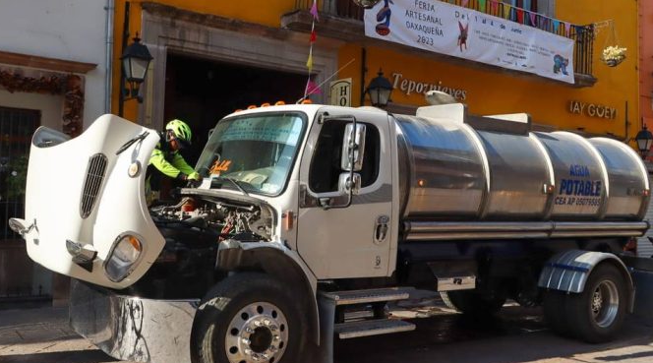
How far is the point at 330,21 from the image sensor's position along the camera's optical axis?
10.9m

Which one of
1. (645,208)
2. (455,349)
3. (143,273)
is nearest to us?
(143,273)

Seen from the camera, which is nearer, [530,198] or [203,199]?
[203,199]

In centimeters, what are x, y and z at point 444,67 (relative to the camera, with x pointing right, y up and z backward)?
(237, 230, -1327)

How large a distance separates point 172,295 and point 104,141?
1273mm

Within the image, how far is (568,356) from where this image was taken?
699cm

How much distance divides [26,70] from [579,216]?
7401 millimetres

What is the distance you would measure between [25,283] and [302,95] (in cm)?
563

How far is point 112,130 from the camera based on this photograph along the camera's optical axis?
492 cm

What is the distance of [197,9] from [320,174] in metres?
5.53

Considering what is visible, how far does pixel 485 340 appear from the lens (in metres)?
7.75

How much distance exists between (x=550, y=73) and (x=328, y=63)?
531cm

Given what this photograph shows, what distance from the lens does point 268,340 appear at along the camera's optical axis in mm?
5167

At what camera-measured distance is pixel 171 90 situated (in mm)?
12086

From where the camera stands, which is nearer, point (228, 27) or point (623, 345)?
point (623, 345)

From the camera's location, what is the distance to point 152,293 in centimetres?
506

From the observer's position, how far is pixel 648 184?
8.75 metres

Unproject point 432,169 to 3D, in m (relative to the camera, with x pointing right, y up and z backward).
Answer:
(1.04, 0.12, -6.48)

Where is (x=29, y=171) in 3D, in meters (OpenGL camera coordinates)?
(-2.38, 0.08, -5.36)

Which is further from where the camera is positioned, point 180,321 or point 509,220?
point 509,220

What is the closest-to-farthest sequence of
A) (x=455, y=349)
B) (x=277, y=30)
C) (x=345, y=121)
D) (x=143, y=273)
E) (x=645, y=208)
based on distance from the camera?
(x=143, y=273), (x=345, y=121), (x=455, y=349), (x=645, y=208), (x=277, y=30)

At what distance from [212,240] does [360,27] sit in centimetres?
679

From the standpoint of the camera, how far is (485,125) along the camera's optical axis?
749 centimetres
